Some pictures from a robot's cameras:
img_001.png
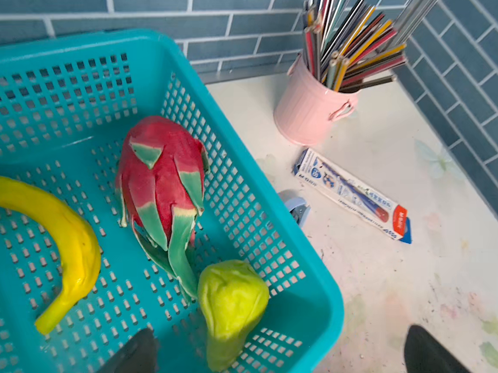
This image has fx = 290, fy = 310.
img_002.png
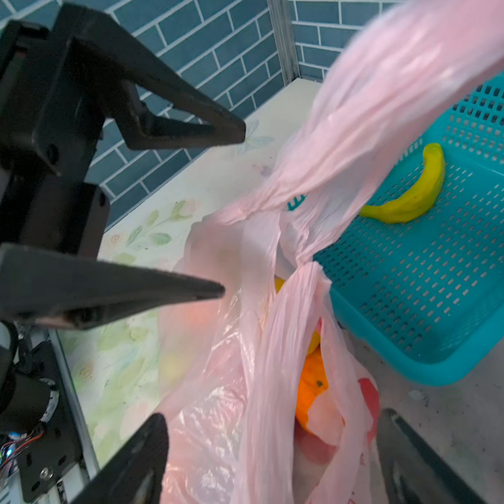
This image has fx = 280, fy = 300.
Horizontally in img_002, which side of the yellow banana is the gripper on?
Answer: left
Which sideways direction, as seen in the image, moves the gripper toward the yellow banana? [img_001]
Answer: left
